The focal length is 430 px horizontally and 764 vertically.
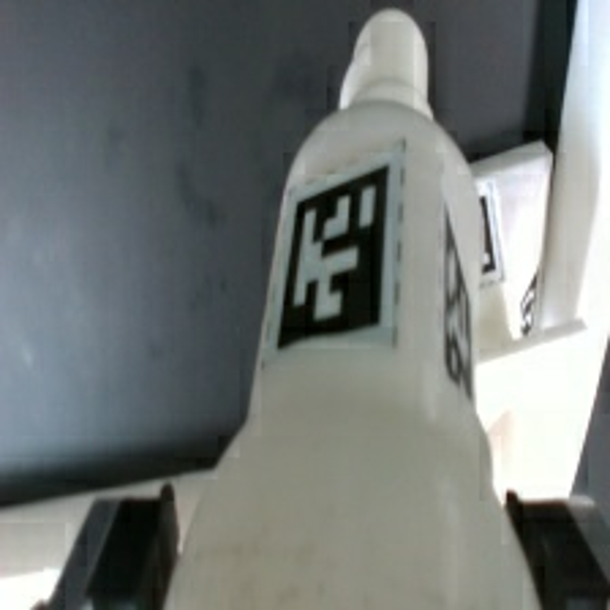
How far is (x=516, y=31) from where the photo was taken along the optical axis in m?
0.190

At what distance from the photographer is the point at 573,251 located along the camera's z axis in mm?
197

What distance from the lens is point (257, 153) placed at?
0.636 feet

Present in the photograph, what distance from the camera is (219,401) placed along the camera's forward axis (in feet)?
0.769

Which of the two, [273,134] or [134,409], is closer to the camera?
[273,134]

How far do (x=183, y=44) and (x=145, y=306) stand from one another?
0.248 ft

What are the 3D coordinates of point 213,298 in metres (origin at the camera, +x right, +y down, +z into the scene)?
(-0.048, -0.001, 0.214)

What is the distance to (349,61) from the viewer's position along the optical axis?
18.6 cm

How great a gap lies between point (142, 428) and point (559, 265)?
0.715 ft

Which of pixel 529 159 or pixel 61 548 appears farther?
pixel 61 548

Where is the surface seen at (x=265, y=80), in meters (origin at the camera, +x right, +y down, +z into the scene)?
(-0.019, -0.053, 0.185)

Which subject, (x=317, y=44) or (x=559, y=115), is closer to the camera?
(x=317, y=44)

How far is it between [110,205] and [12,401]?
86 millimetres

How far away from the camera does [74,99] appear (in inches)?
7.03

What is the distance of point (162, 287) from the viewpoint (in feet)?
0.686

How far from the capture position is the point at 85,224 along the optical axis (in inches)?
7.69

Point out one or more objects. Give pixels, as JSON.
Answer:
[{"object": "bulb", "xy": [355, 328]}]

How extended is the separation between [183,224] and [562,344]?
0.162 m
